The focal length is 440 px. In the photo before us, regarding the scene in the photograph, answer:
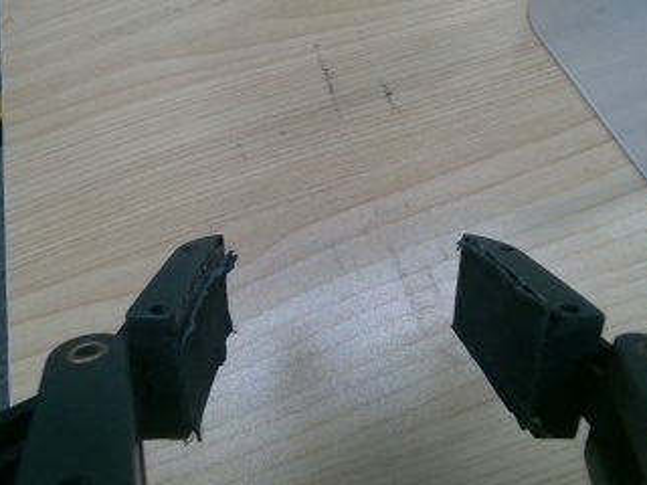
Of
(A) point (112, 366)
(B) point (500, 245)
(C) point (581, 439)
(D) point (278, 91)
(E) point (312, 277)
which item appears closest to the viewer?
(A) point (112, 366)

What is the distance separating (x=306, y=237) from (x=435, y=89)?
3.15 inches

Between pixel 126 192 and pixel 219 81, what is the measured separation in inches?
2.52

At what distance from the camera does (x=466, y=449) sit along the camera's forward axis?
0.131m

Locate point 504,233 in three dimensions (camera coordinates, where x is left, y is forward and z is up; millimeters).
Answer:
(-62, 154, 3)

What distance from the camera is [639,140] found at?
161 millimetres

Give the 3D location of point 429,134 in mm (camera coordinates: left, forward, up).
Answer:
(-40, 171, 42)

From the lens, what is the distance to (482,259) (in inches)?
3.69

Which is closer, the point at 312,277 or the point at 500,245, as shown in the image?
the point at 500,245

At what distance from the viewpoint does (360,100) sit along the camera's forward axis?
18.0 cm

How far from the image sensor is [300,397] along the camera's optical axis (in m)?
0.142

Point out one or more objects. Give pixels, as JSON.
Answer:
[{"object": "clear box", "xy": [645, 81]}]

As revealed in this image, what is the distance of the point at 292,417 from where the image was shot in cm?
14.0

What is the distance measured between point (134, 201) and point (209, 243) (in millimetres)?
96

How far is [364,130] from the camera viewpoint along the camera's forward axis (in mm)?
175

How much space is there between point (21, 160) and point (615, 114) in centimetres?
24.5

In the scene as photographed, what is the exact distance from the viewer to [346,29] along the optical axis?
195 mm

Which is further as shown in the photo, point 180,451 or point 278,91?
point 278,91
